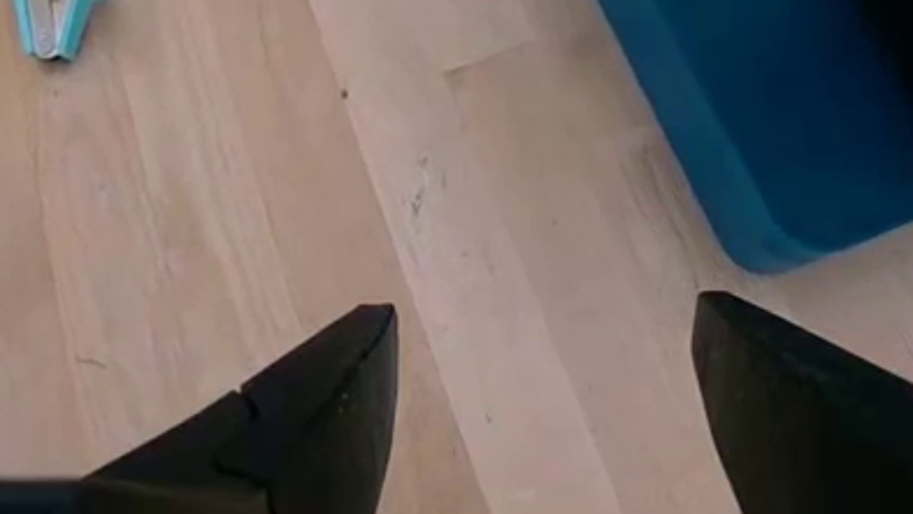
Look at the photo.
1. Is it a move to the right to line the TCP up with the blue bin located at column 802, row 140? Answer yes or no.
yes
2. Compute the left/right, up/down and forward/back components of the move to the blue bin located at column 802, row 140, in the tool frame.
right 13.3cm, down 3.8cm and forward 21.9cm
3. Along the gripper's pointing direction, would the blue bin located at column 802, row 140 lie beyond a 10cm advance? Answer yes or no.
yes
